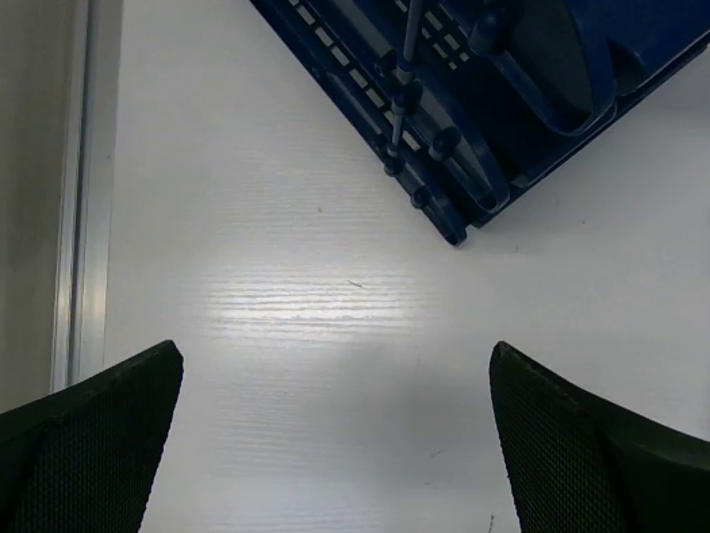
camera depth of the spot at 605,498 ... 0.08 meters
crates (x, y) ... 651,15
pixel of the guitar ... guitar not visible
the spot at 48,476 camera distance ... 0.08 meters
distance camera to the white table at pixel 286,407 ... 0.36 meters
